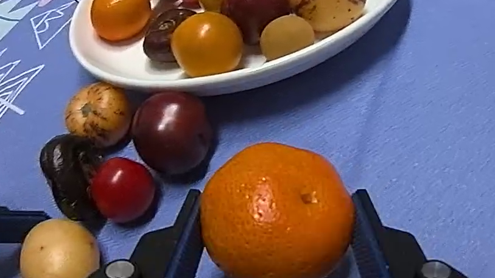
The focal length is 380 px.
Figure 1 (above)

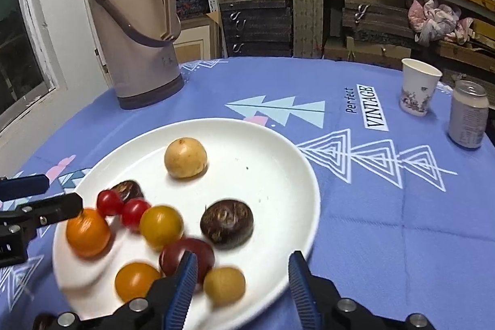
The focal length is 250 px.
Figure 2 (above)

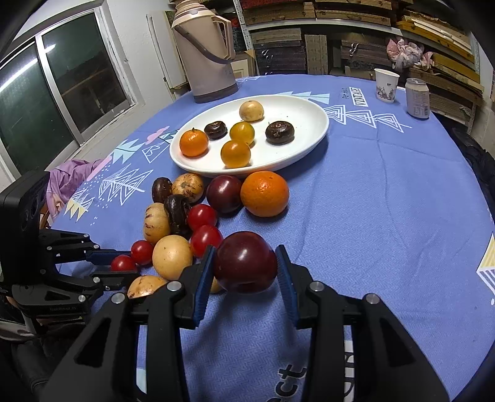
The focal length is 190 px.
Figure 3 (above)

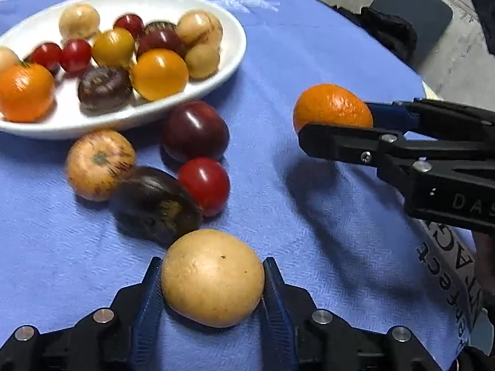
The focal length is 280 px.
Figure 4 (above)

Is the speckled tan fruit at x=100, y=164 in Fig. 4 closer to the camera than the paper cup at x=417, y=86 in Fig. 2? yes
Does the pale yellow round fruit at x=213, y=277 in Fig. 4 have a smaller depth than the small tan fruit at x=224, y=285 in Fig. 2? yes
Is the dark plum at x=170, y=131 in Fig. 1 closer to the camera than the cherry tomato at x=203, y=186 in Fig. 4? no
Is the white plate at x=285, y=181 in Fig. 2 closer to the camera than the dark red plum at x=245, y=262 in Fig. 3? no
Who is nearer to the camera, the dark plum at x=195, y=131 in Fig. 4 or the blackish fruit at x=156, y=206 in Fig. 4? the blackish fruit
